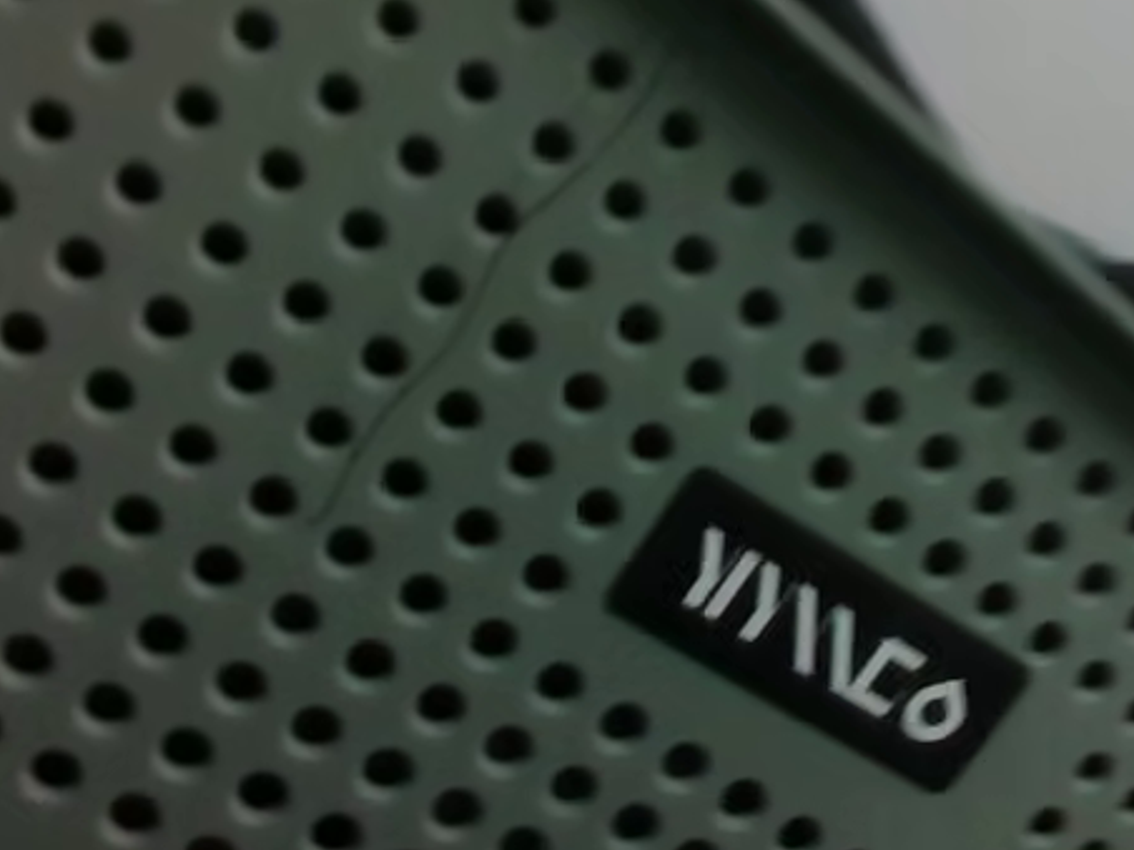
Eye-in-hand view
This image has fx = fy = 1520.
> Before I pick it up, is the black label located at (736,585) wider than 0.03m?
No
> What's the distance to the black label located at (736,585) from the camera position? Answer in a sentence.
The distance between the lens and the black label located at (736,585) is 18.0cm.
